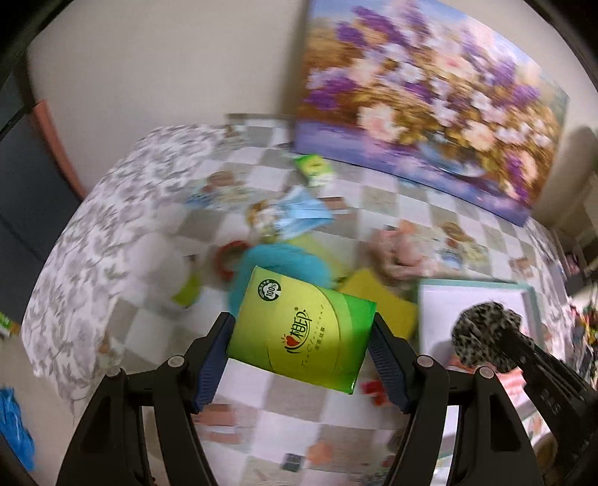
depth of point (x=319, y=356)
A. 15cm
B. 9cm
B.
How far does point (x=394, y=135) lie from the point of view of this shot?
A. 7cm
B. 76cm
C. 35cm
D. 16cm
C.
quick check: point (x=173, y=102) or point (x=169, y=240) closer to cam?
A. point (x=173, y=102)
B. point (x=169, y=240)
B.
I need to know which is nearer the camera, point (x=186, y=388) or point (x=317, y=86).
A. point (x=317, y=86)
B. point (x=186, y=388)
B.
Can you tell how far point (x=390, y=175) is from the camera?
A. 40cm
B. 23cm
A.
